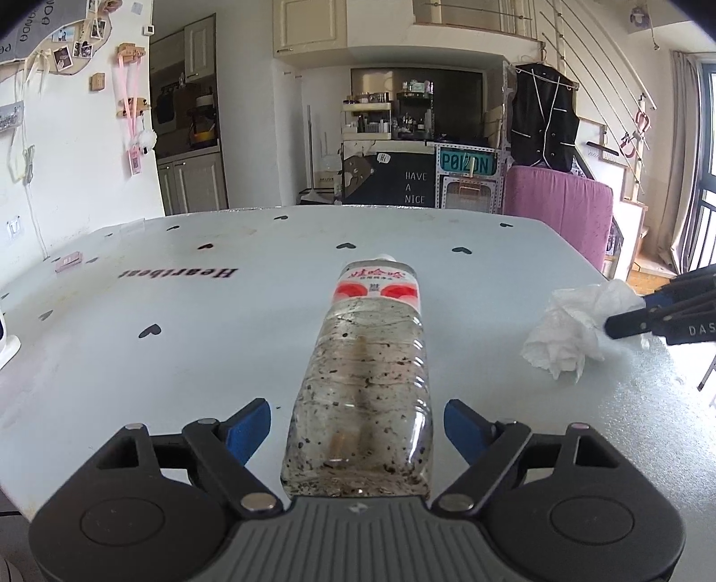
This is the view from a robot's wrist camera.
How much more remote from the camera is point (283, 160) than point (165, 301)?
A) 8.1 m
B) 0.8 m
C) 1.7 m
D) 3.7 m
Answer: C
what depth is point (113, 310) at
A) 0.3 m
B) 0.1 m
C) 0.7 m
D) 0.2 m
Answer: A
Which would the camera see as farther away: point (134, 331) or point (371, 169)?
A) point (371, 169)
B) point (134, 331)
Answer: A
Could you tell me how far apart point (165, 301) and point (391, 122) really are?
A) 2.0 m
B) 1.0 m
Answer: A
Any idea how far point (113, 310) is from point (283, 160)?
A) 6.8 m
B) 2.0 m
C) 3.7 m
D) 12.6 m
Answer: B
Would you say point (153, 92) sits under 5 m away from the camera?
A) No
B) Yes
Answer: B
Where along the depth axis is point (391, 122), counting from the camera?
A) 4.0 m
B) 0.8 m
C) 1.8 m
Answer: C
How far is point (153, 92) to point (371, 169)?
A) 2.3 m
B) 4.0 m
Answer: A
